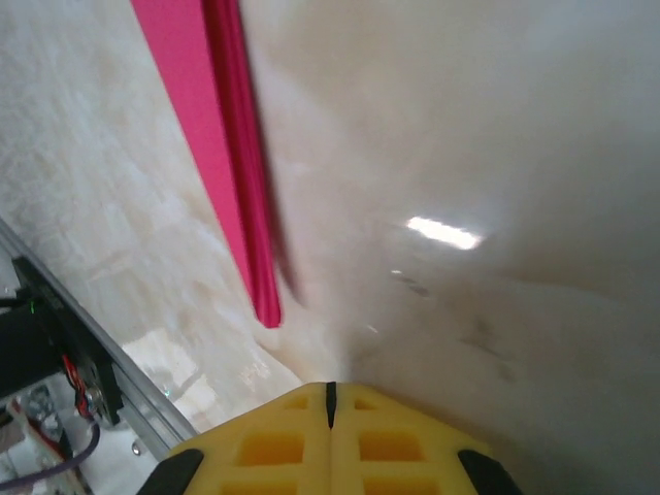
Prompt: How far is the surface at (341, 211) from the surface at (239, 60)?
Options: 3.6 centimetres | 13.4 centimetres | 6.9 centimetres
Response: 3.6 centimetres

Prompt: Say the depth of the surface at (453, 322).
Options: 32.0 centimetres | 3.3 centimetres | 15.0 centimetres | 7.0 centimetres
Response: 7.0 centimetres

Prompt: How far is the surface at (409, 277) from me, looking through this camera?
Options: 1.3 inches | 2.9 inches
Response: 2.9 inches

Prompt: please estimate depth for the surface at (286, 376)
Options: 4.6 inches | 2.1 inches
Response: 4.6 inches

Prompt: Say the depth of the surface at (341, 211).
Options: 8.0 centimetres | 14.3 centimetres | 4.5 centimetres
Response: 8.0 centimetres

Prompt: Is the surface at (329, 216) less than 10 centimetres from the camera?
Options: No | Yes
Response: Yes

